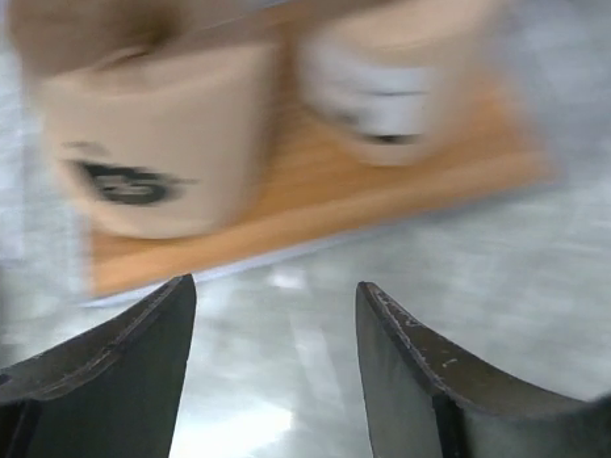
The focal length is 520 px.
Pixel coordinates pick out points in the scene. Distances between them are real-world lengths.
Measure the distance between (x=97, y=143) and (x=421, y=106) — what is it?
0.164 metres

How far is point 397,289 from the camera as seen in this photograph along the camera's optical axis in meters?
0.312

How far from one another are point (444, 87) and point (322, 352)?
0.163 m

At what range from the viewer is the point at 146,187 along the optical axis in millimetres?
255

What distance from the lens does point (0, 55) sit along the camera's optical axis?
1.348 ft

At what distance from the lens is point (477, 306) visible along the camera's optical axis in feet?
0.999

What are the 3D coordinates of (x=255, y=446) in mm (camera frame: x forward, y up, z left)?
(285, -122, 28)

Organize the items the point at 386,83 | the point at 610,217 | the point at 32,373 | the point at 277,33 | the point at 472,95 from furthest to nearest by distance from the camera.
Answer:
the point at 277,33, the point at 472,95, the point at 610,217, the point at 386,83, the point at 32,373

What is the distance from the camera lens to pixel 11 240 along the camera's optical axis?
34.6cm

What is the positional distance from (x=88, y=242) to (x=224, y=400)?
0.133 metres

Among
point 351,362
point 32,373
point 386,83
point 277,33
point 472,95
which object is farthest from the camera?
point 277,33

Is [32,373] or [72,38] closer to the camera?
[32,373]

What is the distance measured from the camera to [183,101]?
8.66 inches

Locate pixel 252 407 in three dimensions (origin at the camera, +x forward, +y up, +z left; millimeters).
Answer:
(293, -102, 30)

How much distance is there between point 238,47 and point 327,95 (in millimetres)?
66

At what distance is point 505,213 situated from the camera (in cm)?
32.5

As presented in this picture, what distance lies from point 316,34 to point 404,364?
19.7cm

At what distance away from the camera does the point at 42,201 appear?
1.166 feet

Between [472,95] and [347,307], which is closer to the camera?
[347,307]

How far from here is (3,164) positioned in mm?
371

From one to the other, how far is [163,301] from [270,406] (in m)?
0.190

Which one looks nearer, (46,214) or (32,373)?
(32,373)

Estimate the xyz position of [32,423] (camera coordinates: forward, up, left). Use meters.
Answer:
(0.060, -0.023, 0.033)
